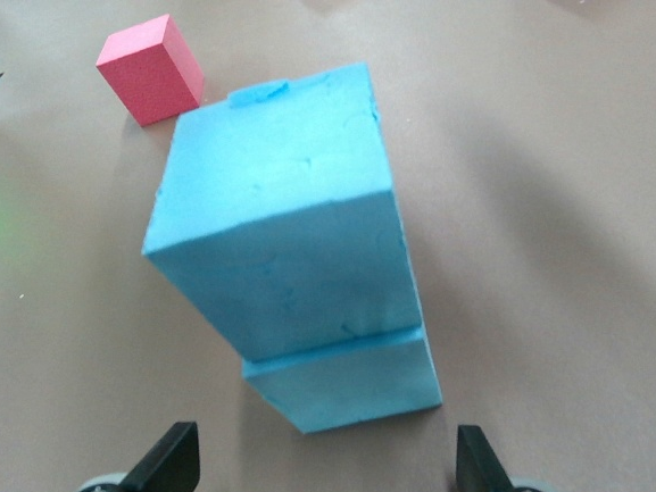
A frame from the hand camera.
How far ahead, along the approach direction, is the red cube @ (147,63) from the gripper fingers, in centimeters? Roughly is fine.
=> 22 centimeters.
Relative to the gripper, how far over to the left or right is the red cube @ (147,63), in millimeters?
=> 164 millimeters to the left.
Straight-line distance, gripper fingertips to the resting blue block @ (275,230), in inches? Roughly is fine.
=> 4 inches.
